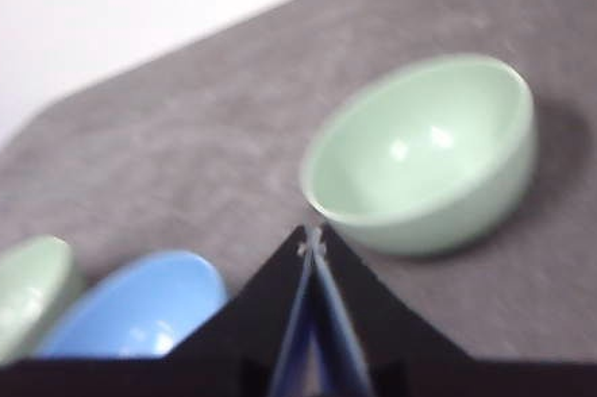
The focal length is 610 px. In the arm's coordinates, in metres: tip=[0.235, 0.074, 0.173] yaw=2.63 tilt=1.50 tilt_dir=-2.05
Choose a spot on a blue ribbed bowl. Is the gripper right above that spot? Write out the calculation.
Blue ribbed bowl: pixel (135, 307)
Going straight down, the gripper lands: below the image
Error right in the image: about -0.181 m
Error up in the image: about 0.184 m
Image right, in the arm's axes = (cos(yaw), sin(yaw)) = (cos(2.63), sin(2.63)) = (-0.872, 0.490)
Image up, in the arm's axes = (-sin(yaw), cos(yaw)) = (-0.490, -0.872)
Move = error right * image right + error up * image up = -0.181 * (-0.872, 0.490) + 0.184 * (-0.490, -0.872) = (0.068, -0.249) m
New position = tip + move = (0.235, 0.074) + (0.068, -0.249) = (0.303, -0.175) m
Length of the move = sqrt(0.068^2 + (-0.249)^2) = 0.258 m
Lined up (within 0.02 m)? 0.258 >= 0.02, so no
